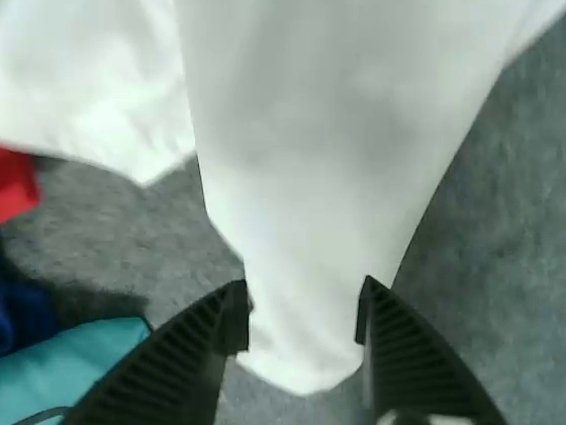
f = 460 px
lens-to-spot at pixel (252,87) distance - 19.3 cm
the spot at pixel (242,299) depth value - 12.5 cm
distance from camera to the spot at pixel (153,106) - 20.8 cm
farther of the spot at pixel (134,209) and the spot at pixel (221,309) - The spot at pixel (134,209)
depth to the spot at pixel (514,405) - 25.4 cm
estimated depth of the spot at pixel (448,71) - 20.2 cm
